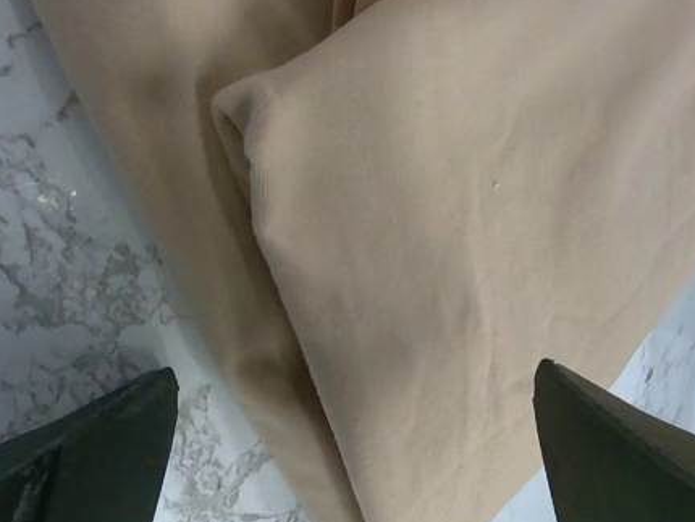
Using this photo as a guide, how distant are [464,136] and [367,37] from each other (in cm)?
3.7

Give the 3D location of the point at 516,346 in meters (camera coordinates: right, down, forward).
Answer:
(0.048, 0.024, 0.177)

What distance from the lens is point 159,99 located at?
124 millimetres

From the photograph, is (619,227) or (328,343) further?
(619,227)

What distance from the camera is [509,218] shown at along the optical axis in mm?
168

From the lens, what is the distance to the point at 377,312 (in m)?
0.141

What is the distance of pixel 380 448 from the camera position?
15.1 cm

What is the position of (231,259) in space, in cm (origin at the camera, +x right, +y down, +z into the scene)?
(-2.6, 0.0, 14.1)

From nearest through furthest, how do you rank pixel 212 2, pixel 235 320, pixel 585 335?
pixel 212 2
pixel 235 320
pixel 585 335

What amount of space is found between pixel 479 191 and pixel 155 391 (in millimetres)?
90

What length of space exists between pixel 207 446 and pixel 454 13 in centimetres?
12.1

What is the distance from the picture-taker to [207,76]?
0.128 m

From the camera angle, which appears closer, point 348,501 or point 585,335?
point 348,501

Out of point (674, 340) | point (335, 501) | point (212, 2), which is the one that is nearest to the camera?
point (212, 2)

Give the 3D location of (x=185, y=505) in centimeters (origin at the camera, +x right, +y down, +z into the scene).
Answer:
(-4.3, 6.4, 16.3)

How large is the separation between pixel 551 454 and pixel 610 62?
0.114 meters

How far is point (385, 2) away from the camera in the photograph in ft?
0.430

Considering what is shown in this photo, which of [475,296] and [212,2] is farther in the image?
[475,296]

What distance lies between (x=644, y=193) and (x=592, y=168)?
0.033 meters

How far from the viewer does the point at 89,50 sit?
0.380 ft

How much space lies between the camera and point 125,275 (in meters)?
0.140

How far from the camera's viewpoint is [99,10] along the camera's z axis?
11.4 cm

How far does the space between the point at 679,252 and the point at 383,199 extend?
15.0 cm
